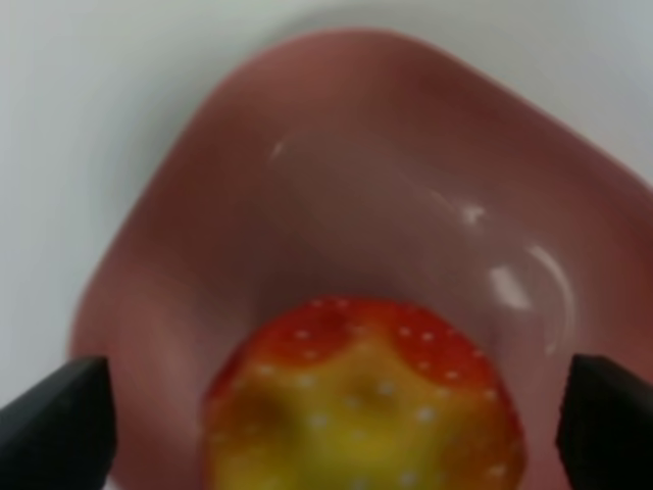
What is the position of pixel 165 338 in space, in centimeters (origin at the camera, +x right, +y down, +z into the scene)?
(-4.5, 2.5, 17.1)

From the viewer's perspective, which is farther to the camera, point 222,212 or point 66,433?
point 222,212

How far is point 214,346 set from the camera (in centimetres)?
17.1

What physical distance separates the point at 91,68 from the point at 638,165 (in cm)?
14.8

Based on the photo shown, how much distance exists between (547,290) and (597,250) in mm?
16

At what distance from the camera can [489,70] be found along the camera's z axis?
0.165m

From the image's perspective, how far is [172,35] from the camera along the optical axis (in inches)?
6.68

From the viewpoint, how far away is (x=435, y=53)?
166 millimetres

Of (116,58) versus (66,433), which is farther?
(116,58)

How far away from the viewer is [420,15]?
0.166 meters

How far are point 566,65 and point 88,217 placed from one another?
135 mm

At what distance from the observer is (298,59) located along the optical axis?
0.168 meters

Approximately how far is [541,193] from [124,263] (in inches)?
4.48

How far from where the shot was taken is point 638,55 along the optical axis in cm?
16.2

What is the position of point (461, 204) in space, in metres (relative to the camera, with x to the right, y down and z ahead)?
(0.035, -0.011, 0.166)

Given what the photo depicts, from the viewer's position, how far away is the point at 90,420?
0.107m

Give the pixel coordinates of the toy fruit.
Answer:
(362, 407)

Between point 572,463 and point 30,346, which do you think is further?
point 30,346
